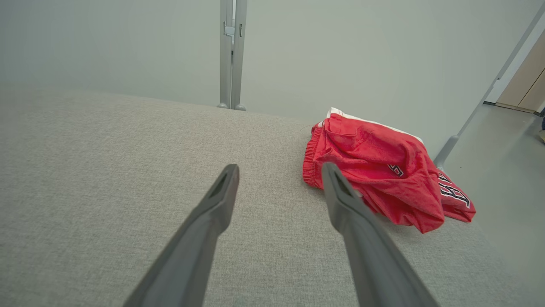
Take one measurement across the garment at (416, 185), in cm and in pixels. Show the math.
True size ~ 25.0 cm
Edge pixels: (311, 138), (475, 212)
Size in pixels = sqrt((475 - 311)**2 + (212 - 138)**2) = 180 px
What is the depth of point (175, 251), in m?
0.06
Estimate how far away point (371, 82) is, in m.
0.74
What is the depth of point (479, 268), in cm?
21.8
